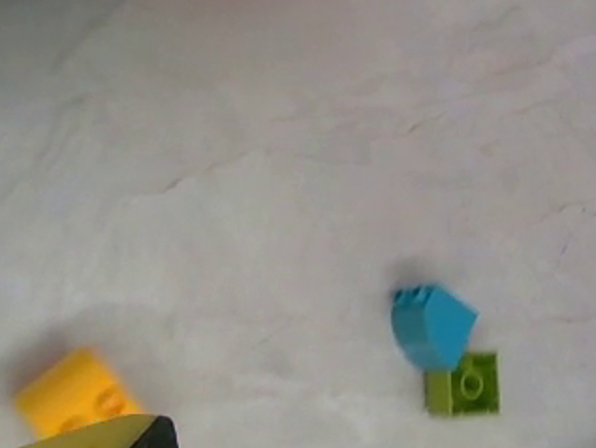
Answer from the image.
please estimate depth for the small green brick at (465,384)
~379 mm
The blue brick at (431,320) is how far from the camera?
~354 mm
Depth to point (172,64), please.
~352 mm
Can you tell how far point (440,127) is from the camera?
~411 mm
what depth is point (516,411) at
~402 mm
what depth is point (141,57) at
~347 mm
